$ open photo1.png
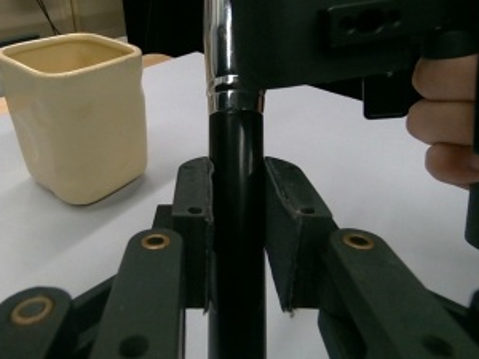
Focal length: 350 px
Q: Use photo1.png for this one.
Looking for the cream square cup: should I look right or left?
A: left
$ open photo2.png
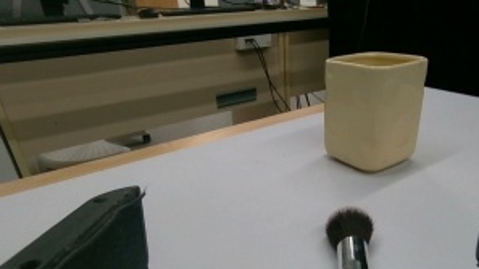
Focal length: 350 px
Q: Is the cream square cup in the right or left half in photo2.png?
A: right
